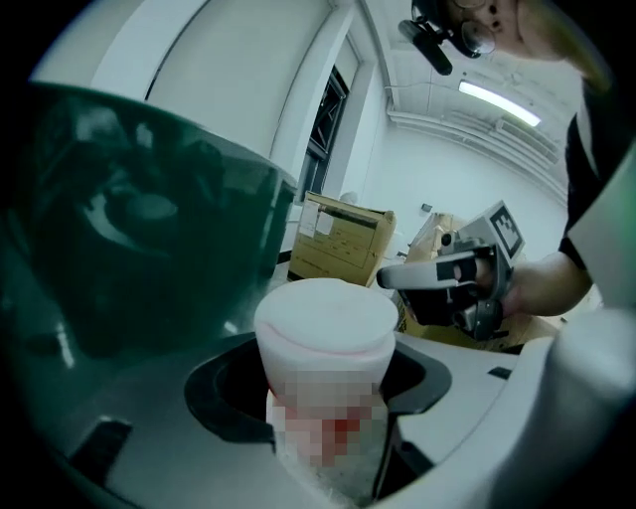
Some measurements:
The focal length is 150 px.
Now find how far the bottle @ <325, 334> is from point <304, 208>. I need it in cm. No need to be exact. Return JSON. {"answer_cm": 77}
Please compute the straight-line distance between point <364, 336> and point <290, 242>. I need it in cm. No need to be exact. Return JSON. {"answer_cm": 114}
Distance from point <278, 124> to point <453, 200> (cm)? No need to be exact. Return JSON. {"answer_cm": 298}
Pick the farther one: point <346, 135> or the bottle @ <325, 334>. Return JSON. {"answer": "point <346, 135>"}
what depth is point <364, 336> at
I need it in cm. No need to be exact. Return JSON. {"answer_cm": 6}
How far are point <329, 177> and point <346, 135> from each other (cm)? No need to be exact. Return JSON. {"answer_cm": 53}
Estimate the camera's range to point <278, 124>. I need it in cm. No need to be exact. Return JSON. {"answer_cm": 81}
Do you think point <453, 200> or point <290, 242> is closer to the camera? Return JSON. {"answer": "point <290, 242>"}
